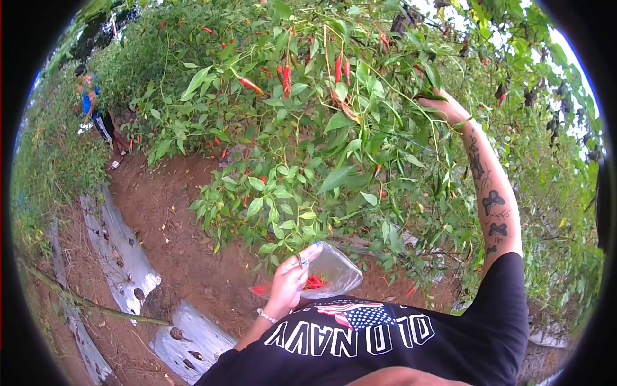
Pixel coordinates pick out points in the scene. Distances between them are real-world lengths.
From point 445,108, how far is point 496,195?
6.42 inches

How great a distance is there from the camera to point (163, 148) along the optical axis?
40.0 cm

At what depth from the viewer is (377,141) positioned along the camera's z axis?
0.287 m

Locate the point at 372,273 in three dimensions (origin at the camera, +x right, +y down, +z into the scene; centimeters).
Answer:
(47.2, 54.6, 142.2)

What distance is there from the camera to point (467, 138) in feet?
0.789

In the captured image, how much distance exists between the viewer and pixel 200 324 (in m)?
0.933

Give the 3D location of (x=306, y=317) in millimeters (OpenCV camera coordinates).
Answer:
(-8, 174, 262)

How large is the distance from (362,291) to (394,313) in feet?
4.100

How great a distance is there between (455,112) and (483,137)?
65mm

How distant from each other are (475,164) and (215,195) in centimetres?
59.8

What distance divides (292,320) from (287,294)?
2.80 inches

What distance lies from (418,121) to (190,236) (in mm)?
1727

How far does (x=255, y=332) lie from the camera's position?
0.297 m

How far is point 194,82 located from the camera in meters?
0.203

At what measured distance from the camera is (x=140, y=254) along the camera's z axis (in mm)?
1132

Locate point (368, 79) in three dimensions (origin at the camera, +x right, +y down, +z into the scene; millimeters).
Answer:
(74, -161, 212)

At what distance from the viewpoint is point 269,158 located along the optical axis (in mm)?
495

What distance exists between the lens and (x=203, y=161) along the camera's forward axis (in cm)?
172.5
